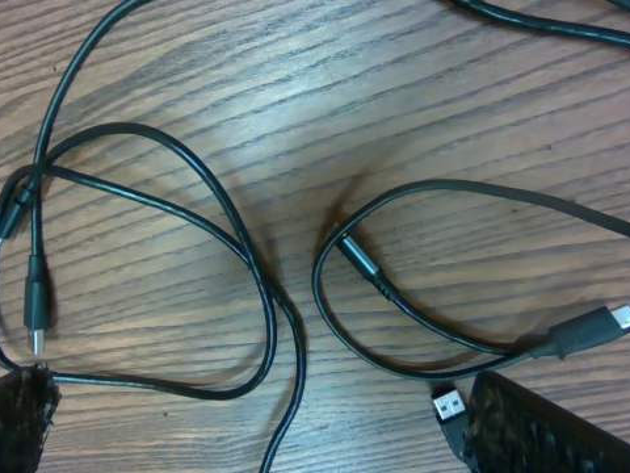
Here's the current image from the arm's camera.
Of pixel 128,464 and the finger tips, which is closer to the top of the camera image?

the finger tips

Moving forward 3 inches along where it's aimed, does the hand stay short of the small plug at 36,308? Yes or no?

yes

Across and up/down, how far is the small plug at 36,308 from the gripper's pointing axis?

left 4.5 inches / down 2.0 inches

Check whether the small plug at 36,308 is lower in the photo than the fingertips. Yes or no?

no

